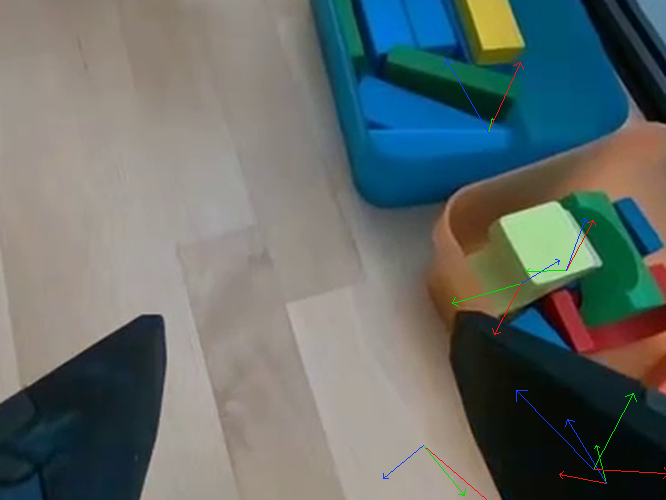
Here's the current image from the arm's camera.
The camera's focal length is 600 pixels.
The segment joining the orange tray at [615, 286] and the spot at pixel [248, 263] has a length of seventeen centimetres.
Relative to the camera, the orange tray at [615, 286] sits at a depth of twenty-nine centimetres.
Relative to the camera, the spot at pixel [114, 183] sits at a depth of thirty-three centimetres.
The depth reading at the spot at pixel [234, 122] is thirty-five centimetres.
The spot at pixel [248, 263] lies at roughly thirty-two centimetres from the camera.
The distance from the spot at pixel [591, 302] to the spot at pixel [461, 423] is eight centimetres.
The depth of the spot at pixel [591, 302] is thirty centimetres.
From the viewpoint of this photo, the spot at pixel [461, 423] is thirty centimetres away.
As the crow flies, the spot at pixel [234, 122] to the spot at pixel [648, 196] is twenty-two centimetres.
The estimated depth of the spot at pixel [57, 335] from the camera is twenty-nine centimetres.
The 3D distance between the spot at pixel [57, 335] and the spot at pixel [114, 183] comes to nine centimetres.
